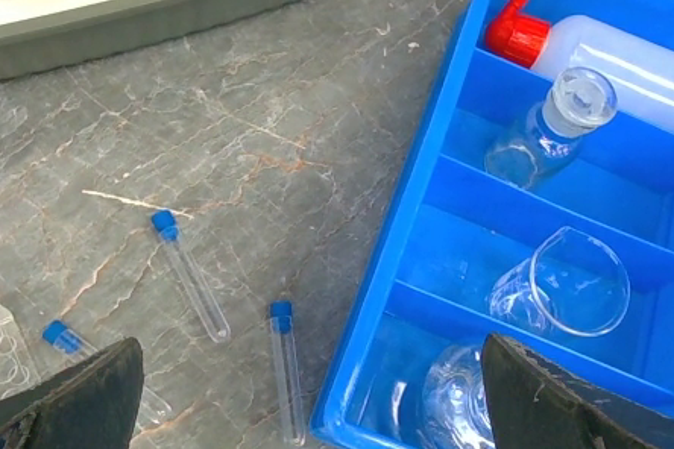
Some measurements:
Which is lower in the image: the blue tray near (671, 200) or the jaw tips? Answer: In the image, the jaw tips appear lower than the blue tray near (671, 200).
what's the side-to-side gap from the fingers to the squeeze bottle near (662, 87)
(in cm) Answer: Roughly 23.0 centimetres right.
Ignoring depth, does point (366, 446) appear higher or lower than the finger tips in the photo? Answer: In the photo, point (366, 446) appears lower than the finger tips.
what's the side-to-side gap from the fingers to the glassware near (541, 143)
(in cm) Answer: Roughly 13.7 centimetres right.
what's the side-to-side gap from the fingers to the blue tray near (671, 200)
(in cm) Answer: Roughly 24.9 centimetres right.
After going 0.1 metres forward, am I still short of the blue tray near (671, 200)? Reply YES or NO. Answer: YES.
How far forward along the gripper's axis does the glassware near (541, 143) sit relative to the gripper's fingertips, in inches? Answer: 8.3 inches along the approach axis.
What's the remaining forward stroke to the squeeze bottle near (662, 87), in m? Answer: About 0.265 metres.
